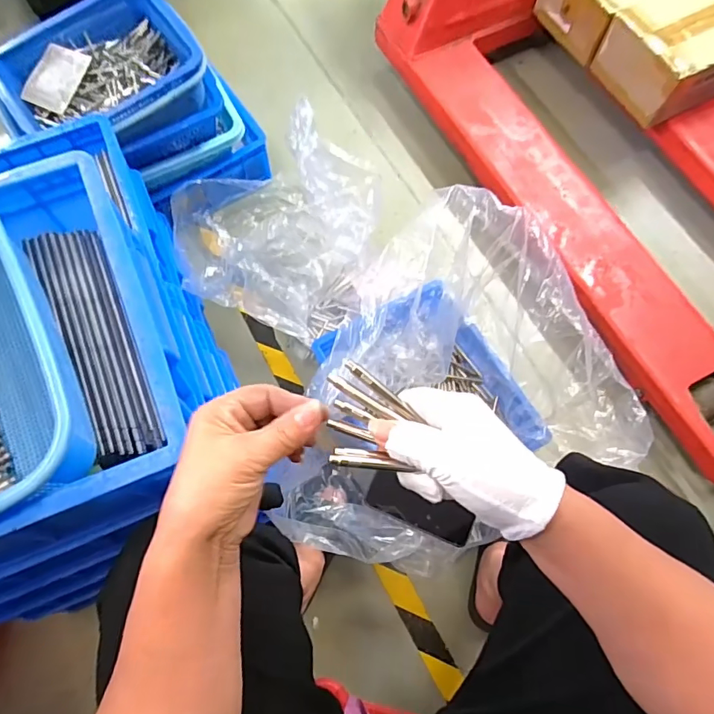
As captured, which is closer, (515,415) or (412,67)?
(515,415)

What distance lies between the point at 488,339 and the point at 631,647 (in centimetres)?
54.7

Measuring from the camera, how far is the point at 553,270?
0.688 m

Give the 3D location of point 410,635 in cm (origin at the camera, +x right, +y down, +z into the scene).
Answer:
(8.7, 45.0, 71.6)

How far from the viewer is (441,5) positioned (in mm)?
1056

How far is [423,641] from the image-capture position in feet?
2.345

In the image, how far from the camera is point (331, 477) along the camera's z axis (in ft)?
2.546

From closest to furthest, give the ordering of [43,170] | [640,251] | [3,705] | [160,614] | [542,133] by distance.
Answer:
[160,614] → [43,170] → [3,705] → [640,251] → [542,133]

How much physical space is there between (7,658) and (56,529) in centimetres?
51.7

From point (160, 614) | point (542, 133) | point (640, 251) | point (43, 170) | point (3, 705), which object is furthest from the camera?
point (542, 133)

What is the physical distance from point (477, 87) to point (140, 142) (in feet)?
2.257

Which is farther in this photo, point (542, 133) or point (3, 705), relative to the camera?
point (542, 133)

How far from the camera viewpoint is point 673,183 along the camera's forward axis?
108.2 cm

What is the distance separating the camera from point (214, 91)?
0.911 meters

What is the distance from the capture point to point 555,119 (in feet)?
4.111

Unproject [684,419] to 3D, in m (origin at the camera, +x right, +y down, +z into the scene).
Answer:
(0.543, 0.108, 0.783)

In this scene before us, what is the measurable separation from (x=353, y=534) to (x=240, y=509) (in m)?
0.428

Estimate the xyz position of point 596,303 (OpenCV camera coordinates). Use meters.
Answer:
(0.433, -0.089, 0.878)

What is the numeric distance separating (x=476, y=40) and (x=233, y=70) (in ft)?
1.860

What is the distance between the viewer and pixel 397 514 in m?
0.679

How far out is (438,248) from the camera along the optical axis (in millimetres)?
683

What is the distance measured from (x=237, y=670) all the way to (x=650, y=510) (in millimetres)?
358

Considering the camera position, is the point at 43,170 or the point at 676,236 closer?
the point at 43,170
